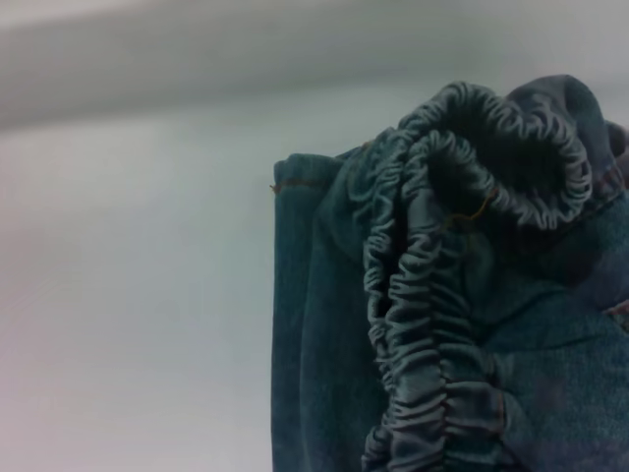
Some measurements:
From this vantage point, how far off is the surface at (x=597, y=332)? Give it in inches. About 8.8in.
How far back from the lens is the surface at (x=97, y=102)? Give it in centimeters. About 30.9cm.
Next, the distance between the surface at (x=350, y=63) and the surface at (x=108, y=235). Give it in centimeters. About 14.8cm.
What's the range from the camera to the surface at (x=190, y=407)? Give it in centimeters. About 26.0cm.
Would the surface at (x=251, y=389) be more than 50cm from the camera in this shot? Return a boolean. False
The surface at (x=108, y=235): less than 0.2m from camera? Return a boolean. False
